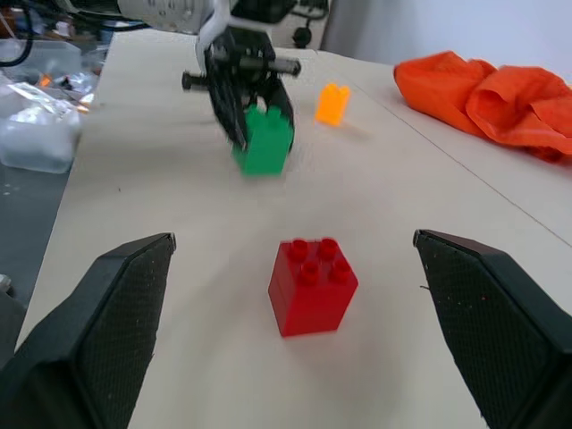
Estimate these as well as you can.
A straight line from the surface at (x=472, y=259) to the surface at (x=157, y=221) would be 20 centimetres long.
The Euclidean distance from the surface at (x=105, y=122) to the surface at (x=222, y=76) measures 13 centimetres.
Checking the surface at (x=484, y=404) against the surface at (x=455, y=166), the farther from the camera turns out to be the surface at (x=455, y=166).
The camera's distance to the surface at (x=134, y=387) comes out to 7 centimetres.
